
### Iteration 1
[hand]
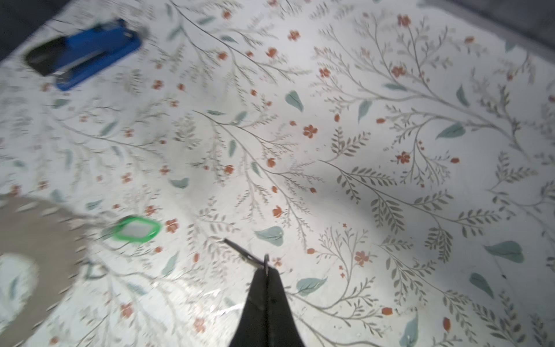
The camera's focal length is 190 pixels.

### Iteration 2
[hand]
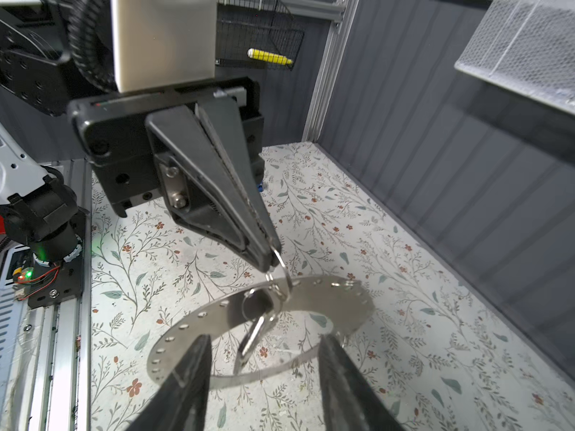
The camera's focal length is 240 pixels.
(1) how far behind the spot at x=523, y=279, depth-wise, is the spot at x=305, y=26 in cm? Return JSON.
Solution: {"answer_cm": 17.0}
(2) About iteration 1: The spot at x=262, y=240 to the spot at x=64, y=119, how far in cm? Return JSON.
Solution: {"answer_cm": 35.2}
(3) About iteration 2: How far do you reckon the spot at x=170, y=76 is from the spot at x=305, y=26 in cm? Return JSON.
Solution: {"answer_cm": 73.6}
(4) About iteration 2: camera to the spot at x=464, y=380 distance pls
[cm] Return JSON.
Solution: {"answer_cm": 43.1}
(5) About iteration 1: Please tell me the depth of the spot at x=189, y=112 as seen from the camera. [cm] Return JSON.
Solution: {"answer_cm": 27.3}
